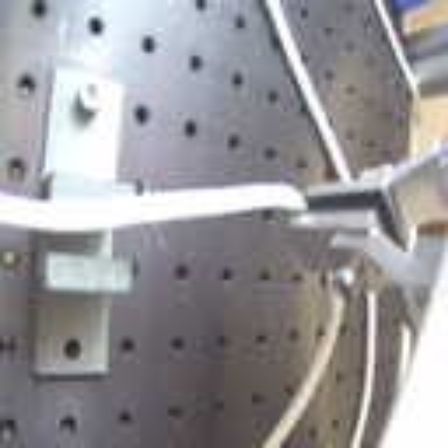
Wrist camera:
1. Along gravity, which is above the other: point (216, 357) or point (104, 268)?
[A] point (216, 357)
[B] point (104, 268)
[B]
